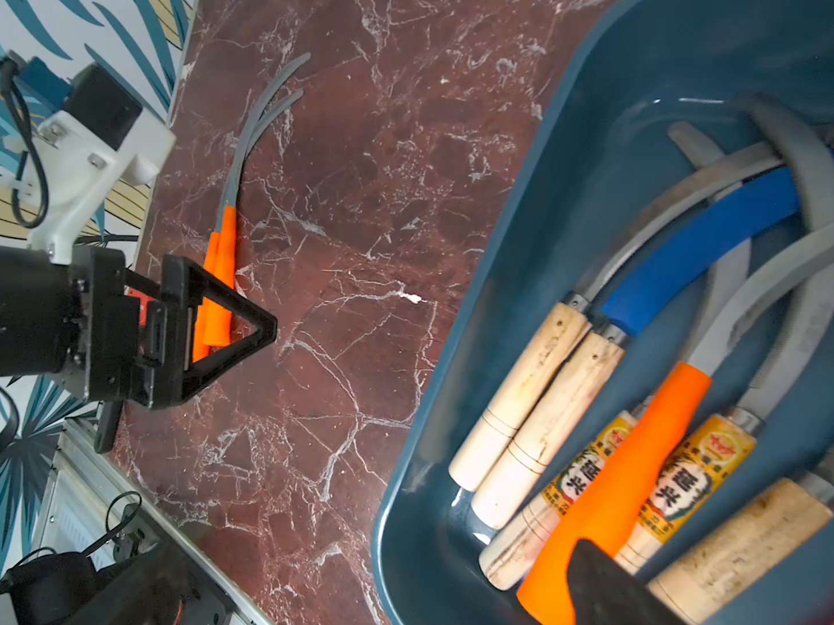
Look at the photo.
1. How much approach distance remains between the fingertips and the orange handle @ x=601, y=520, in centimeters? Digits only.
8
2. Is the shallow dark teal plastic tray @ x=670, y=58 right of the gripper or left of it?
right
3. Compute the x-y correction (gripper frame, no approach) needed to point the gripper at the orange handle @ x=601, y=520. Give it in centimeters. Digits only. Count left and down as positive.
-12, 8
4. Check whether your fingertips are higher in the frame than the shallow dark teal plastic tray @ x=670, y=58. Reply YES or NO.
NO
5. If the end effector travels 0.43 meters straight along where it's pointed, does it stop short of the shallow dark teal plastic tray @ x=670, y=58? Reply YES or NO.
NO
